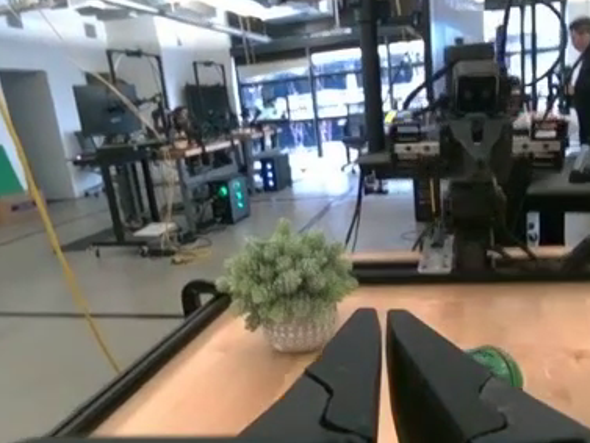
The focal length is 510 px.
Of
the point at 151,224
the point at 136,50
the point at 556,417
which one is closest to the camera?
the point at 556,417

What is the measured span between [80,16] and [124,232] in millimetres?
2599

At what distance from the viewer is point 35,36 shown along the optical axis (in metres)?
5.834

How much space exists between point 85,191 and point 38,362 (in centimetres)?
386.6

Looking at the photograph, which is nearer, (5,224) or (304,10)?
(304,10)

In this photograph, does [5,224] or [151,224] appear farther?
[5,224]

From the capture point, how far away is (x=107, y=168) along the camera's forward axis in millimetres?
4513

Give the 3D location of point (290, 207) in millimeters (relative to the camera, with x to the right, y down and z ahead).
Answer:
(-37, -137, 5187)

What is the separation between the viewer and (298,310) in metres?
0.546

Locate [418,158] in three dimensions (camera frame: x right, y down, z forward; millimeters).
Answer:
(137, -69, 556)

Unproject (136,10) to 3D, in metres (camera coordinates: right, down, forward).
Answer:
(-1.648, -2.216, 5.586)

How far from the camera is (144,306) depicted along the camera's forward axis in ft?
10.630

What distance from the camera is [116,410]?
525 mm

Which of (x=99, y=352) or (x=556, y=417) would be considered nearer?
(x=556, y=417)

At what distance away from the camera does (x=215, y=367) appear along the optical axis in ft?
1.940

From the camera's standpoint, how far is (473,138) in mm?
523

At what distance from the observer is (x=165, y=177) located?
4.785 metres

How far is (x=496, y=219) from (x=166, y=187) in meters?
4.389

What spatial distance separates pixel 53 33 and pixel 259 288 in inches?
245.67

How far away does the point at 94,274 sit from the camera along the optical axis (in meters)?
4.075

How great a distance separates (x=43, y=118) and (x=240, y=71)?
225.8cm

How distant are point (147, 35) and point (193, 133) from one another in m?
1.567

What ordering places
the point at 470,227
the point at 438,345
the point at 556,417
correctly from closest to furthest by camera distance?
1. the point at 556,417
2. the point at 438,345
3. the point at 470,227
